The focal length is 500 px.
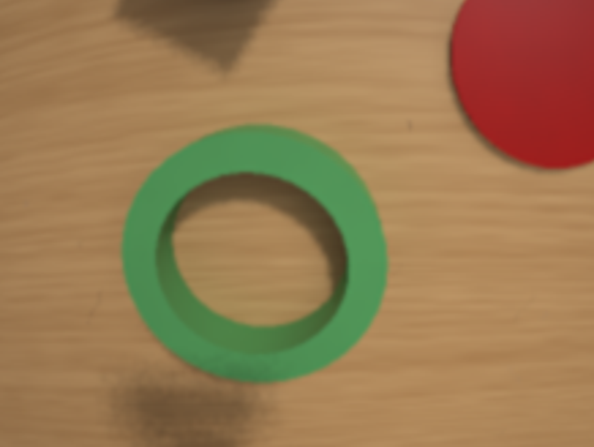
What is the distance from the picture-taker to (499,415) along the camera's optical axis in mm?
231

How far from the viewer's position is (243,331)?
0.716 ft

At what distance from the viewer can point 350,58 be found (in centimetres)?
18.6

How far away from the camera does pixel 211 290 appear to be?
0.724 ft

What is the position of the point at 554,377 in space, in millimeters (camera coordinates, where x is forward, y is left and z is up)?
(222, -131, -75)

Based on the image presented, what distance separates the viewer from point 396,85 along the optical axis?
0.616 ft

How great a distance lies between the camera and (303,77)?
0.19 meters

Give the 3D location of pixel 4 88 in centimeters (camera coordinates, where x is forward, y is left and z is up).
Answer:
(19.8, 13.2, 6.6)

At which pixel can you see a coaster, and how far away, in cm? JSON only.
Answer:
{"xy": [549, 61], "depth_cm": 17.4}

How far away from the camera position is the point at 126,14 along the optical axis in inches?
7.32

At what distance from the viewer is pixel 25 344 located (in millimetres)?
239
